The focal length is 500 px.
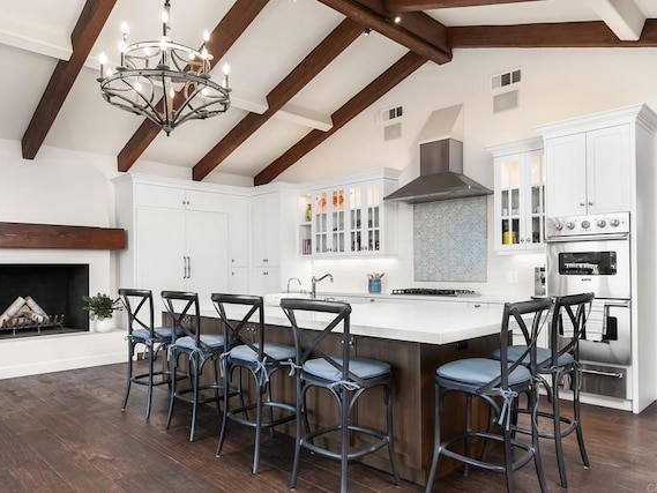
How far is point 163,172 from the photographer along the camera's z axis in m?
7.35

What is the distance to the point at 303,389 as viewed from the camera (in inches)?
109

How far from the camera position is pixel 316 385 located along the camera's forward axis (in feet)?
8.77

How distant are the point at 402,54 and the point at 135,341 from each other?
4.70m

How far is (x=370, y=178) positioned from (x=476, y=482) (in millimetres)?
4313

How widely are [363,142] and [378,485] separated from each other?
5.22 m

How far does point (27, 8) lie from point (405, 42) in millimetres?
3690

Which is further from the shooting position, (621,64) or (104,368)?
(104,368)

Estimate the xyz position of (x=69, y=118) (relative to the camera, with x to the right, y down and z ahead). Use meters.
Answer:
(-3.10, -1.54, 5.94)

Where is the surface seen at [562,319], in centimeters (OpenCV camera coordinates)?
(209, 65, 455)

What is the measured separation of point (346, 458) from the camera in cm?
253

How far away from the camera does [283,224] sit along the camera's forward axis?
7.32 m

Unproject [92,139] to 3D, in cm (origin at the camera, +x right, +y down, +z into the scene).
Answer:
(-304, -138, 640)

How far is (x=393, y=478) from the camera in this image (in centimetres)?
279

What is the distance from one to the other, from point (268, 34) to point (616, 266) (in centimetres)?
413

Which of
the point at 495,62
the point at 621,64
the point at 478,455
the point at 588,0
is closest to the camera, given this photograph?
the point at 478,455

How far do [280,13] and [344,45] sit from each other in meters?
0.83

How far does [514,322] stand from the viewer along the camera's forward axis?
3909mm

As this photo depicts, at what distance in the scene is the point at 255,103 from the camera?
6.23 meters

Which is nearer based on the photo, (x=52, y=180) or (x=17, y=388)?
(x=17, y=388)

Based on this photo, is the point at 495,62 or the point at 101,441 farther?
the point at 495,62

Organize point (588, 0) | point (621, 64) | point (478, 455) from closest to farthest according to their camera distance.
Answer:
point (478, 455) → point (588, 0) → point (621, 64)

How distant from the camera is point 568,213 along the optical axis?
4.48 metres
